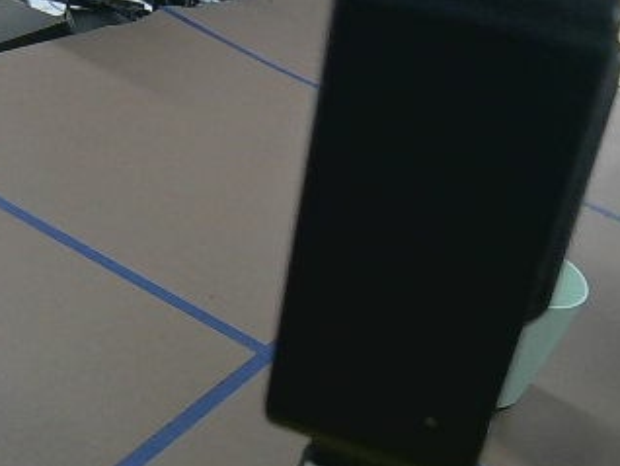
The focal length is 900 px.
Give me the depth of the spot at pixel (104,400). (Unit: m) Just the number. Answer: 0.463
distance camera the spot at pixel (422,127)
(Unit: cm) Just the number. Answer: 11.5
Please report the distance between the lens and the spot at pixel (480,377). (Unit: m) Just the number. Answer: 0.126
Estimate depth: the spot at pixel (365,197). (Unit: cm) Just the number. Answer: 12.0
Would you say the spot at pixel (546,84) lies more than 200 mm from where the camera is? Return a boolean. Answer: false
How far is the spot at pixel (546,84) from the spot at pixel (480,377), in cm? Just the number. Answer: 4.1
